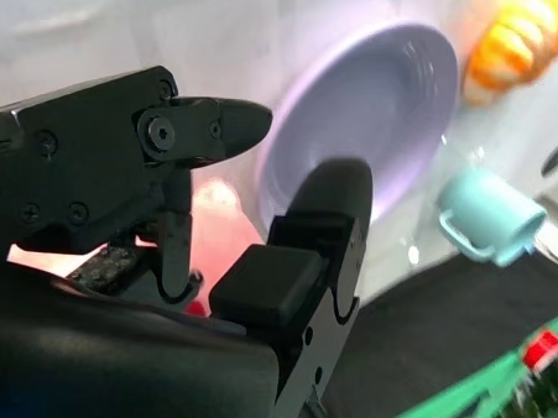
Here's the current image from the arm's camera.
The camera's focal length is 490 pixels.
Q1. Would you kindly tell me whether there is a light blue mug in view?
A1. Yes, there is.

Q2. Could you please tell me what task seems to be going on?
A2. Handling items on a table, probably tableware or toys.

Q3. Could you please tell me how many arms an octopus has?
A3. An octopus has eight arms.

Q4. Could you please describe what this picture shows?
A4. A black robotic gripper is over a shiny white surface with a pale purple dish, a light blue mug, a pinkish-red object and an orange and white item, while a green object and a red-capped bottle are near the corner.

Q5. distance camera the plate @ column 380, row 108
I need it in inches. Digits only.
A5. 15.8

Q6. How distant is the plate @ column 380, row 108 from the point at column 78, row 26 (inches)? Digits only.
A6. 9.5

Q7. Which one is less deep in the scene, the point at column 532, row 405 or the point at column 400, row 297?
A7. point at column 400, row 297

